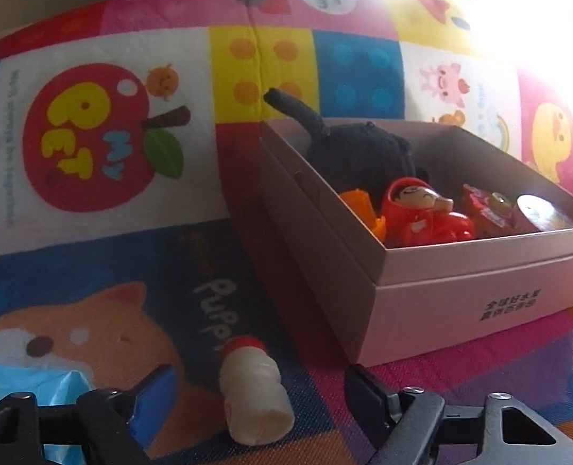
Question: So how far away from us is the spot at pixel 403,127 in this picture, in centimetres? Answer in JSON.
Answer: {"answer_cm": 34.3}

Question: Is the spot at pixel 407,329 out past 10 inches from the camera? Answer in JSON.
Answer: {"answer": false}

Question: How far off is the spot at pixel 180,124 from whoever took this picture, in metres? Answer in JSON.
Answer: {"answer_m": 0.318}

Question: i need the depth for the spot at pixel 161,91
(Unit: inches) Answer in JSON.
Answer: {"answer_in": 12.2}

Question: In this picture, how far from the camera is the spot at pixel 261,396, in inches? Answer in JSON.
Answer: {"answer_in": 5.6}

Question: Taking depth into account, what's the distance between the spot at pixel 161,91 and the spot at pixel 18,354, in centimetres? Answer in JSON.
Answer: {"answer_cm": 23.5}

